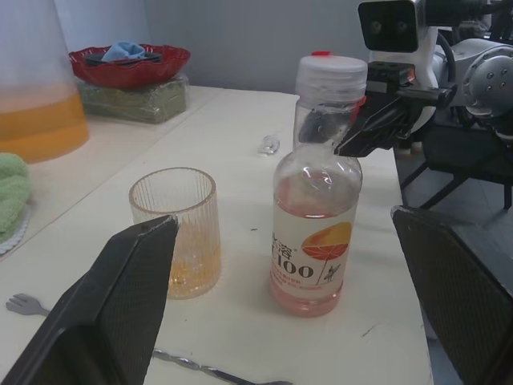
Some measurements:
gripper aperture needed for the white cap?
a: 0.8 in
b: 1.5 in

b

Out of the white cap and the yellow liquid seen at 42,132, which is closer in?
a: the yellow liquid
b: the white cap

b

